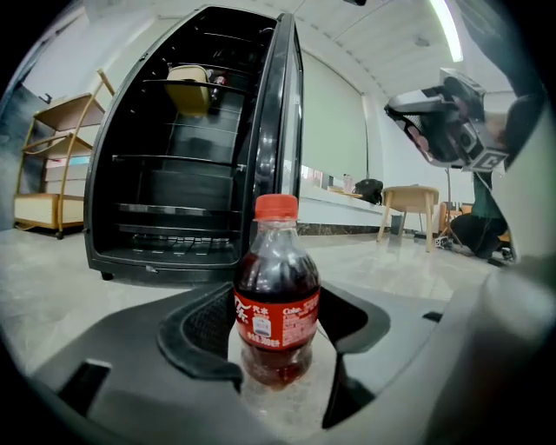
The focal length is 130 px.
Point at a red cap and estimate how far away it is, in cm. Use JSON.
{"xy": [271, 206], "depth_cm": 7.7}
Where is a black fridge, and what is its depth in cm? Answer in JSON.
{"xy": [176, 178], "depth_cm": 33.3}
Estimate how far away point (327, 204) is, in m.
1.072
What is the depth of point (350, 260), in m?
0.503
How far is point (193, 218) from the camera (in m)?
0.397
